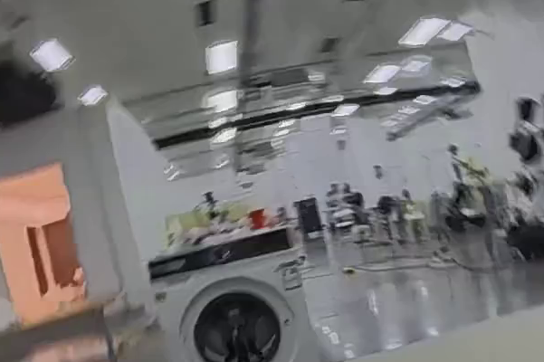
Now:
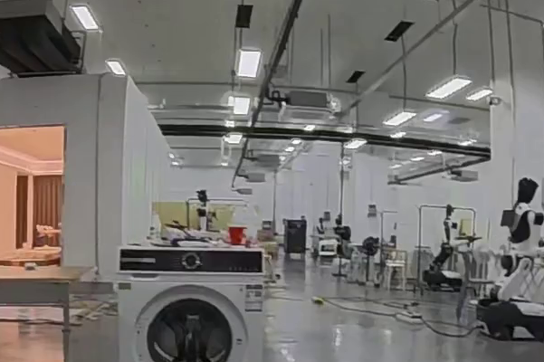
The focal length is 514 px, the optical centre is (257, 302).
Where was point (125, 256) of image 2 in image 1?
[153, 268]
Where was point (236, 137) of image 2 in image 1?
[229, 133]
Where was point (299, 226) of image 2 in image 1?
[309, 205]
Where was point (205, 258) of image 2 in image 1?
[233, 248]
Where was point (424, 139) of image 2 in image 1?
[412, 89]
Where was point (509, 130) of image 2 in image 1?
[493, 58]
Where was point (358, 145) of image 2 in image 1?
[348, 111]
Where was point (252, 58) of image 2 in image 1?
[226, 51]
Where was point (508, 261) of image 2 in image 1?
[525, 184]
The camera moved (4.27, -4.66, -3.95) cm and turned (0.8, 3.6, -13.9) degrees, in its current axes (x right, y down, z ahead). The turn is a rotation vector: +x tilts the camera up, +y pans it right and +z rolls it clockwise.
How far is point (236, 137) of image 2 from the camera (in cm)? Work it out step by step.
Match in image 1: (229, 133)
Lens distortion: too large to triangulate
Estimated depth ~ 816.9 cm
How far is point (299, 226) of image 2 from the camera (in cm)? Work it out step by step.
Match in image 1: (309, 205)
Lens distortion: small
With the camera's turn undone = (309, 205) rotated by (-0.8, -3.6, 13.9) degrees = (297, 224)
Disparity in x = 297 - 299 = -2 px, too small to triangulate
Estimated depth ~ 814.0 cm
